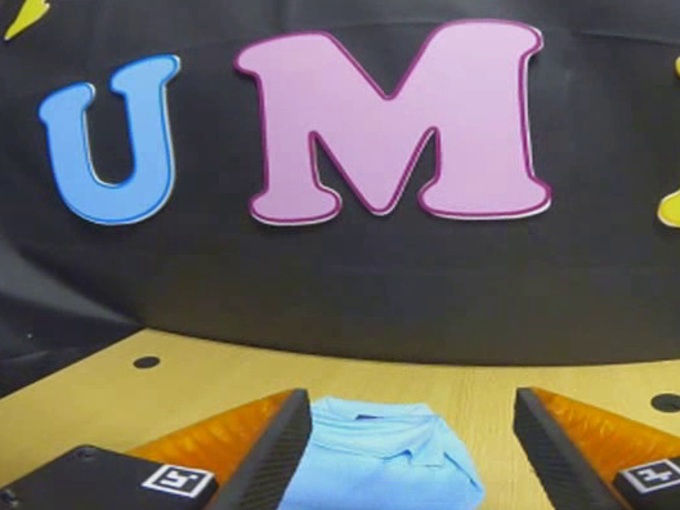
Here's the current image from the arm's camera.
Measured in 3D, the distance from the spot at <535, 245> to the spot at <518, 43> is 27.1 cm.
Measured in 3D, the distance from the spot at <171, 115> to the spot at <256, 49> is 17.0 cm.
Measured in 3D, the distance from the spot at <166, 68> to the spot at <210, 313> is 45.0 cm.
